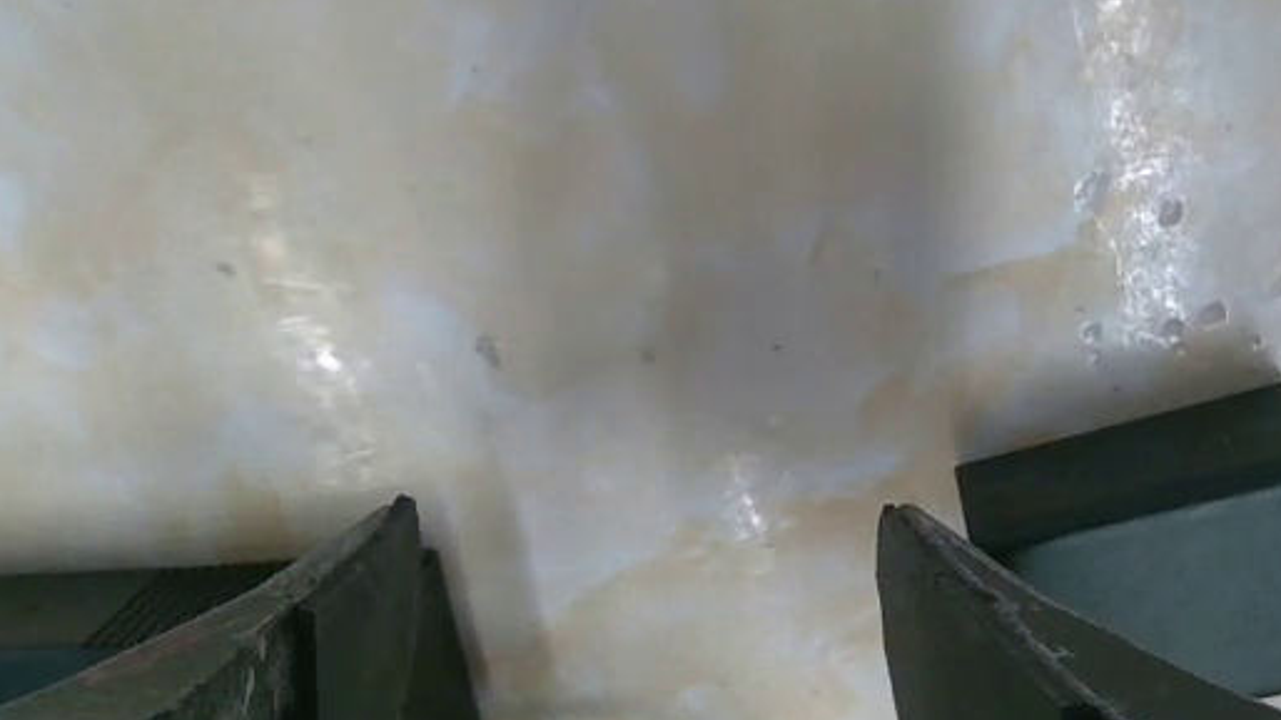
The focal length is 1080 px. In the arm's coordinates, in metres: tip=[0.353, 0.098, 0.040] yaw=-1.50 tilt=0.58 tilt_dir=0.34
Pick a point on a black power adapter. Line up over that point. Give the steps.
Black power adapter: pixel (1185, 521)
Going straight down, the gripper lands at: (675, 462)
Gap right in the picture ~ 0.069 m
Gap up in the picture ~ 0.007 m (measured parallel to the ground, though from here the point appears below the landing spot)
Picture right, in the arm's axes = (cos(yaw), sin(yaw)) = (cos(-1.50), sin(-1.50)) = (0.071, -0.997)
Picture up, in the arm's axes = (-sin(yaw), cos(yaw)) = (0.997, 0.071)
Move = gap right * picture right + gap up * picture up = 0.069 * (0.071, -0.997) + 0.007 * (0.997, 0.071) = (0.012, -0.068) m
Goal = tip + move = (0.353, 0.098) + (0.012, -0.068) = (0.365, 0.030) m
Length of the move = sqrt(0.012**2 + (-0.068)**2) = 0.069 m
Already lined up (within 0.02 m)? 0.069 >= 0.02, so no
